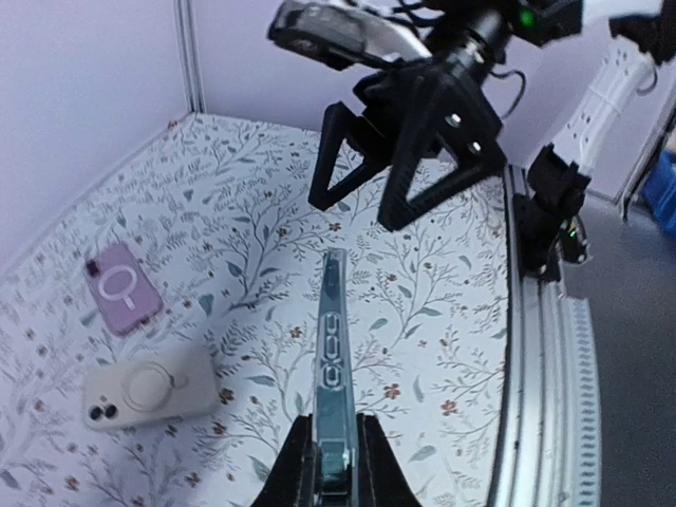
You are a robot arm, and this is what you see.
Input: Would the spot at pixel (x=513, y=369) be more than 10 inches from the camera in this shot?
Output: Yes.
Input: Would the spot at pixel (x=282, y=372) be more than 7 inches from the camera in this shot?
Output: Yes.
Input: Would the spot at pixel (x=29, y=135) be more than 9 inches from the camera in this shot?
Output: Yes.
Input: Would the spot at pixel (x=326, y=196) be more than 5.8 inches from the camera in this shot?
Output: Yes.
